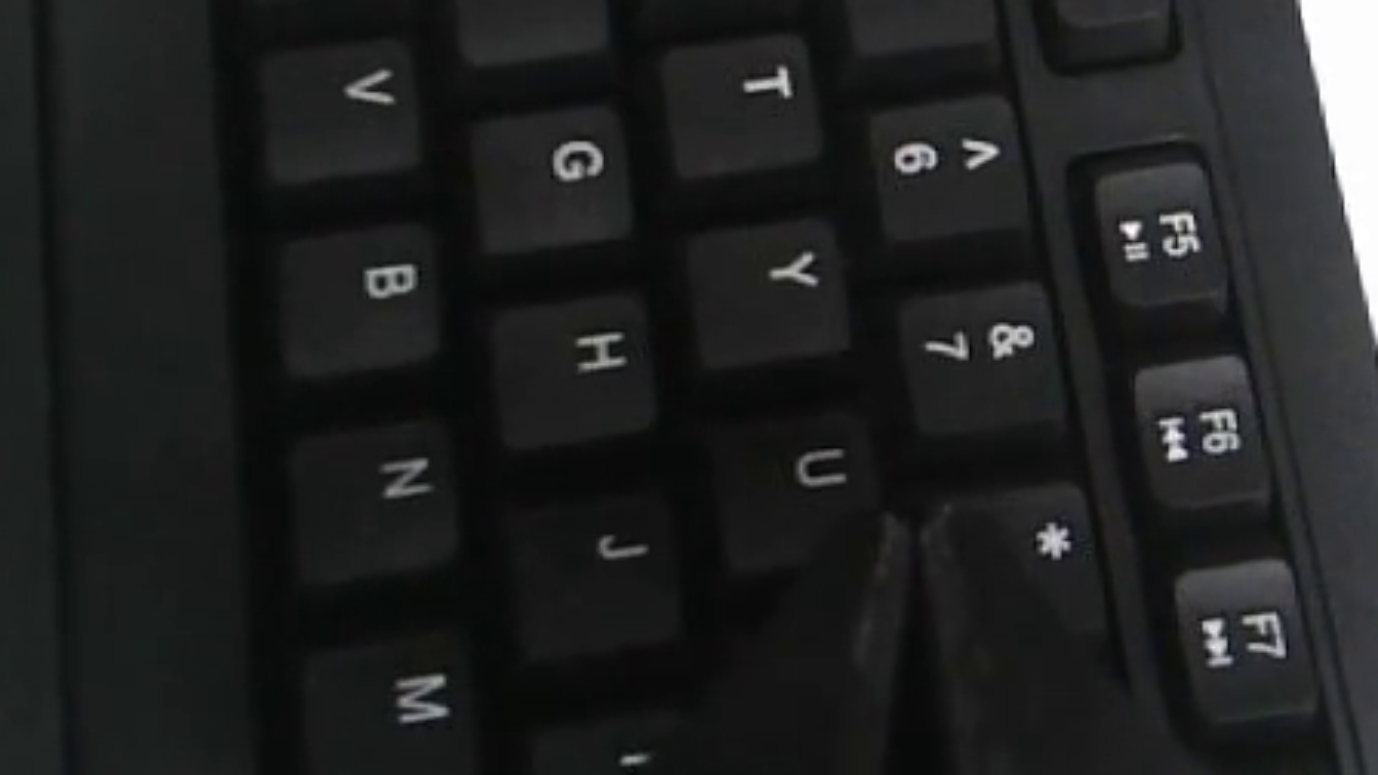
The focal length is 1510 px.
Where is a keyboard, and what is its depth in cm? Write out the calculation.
Pixel: (659, 63)
Opposite edges: (48, 333), (1335, 212)
Apparent size = √((1335 − 48)² + (333 − 212)²) = 1293 px
Real size ≈ 12.4 cm
Distance from the camera = focal length × real size ÷ apparent size = 1510 × 12.4 ÷ 1293 = 14.5 cm
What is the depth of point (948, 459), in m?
0.14
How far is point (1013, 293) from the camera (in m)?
0.14
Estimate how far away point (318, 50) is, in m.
0.15
